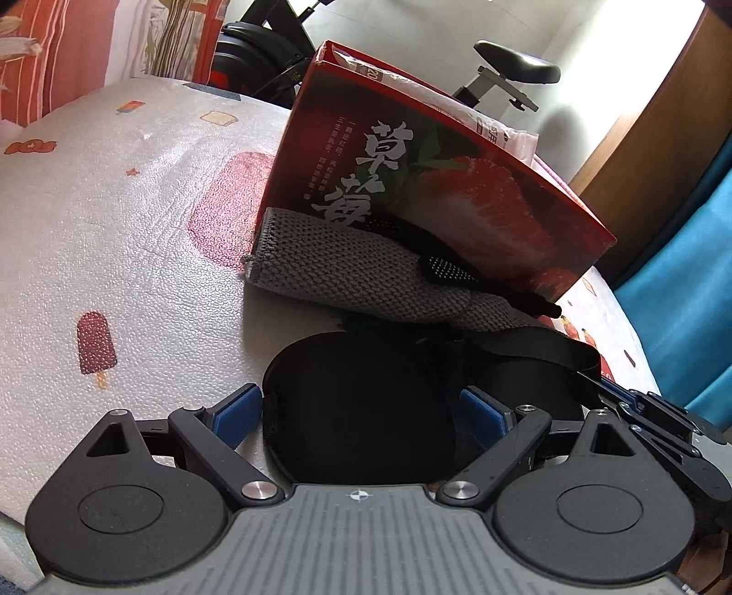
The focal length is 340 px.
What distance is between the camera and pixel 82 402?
11.2 centimetres

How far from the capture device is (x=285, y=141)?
188mm

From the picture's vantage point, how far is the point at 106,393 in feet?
0.396

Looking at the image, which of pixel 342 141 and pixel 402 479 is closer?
pixel 402 479

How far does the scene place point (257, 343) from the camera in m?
0.178

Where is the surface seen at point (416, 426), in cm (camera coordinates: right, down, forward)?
(2.6, 5.6, 15.4)

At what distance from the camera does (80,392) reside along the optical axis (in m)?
0.113

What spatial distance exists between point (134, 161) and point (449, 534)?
1.039 feet

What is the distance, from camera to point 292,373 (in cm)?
15.4

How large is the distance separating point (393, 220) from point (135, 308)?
6.95 inches

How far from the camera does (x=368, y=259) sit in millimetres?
197

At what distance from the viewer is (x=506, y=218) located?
0.238 meters

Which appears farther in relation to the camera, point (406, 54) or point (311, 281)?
point (406, 54)

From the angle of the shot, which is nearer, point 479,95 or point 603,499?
point 603,499

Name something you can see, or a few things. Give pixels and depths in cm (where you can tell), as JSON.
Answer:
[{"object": "black eye mask", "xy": [362, 403], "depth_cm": 15.3}, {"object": "brown door", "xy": [654, 137]}, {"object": "red strawberry box", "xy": [458, 197], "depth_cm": 22.3}]

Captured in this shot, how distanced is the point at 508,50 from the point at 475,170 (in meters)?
0.778

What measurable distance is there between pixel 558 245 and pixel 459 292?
12.3 cm

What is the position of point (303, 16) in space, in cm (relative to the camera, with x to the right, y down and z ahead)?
(-14.5, -72.9, 61.3)
